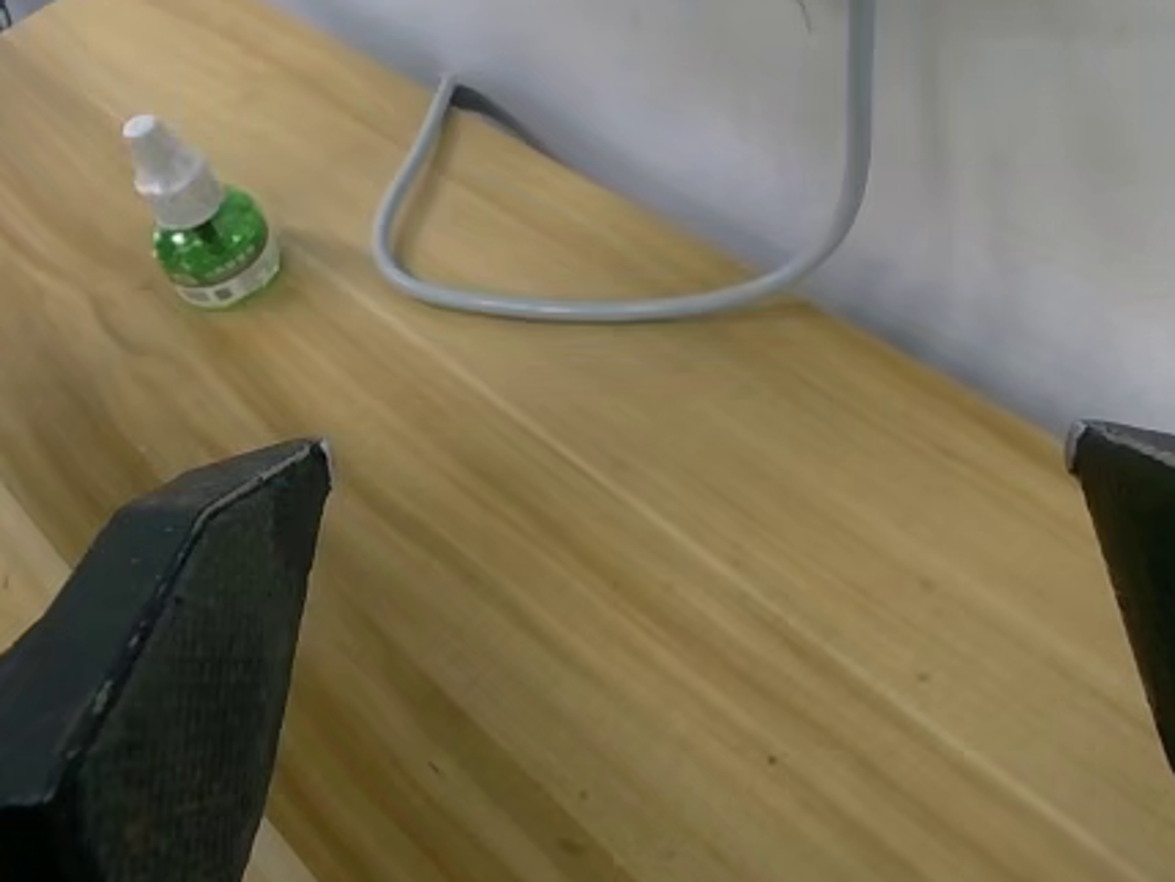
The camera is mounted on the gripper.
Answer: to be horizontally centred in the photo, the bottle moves right.
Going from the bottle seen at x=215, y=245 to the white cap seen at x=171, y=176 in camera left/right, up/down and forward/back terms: 10 mm left, 24 mm up and 19 mm back.
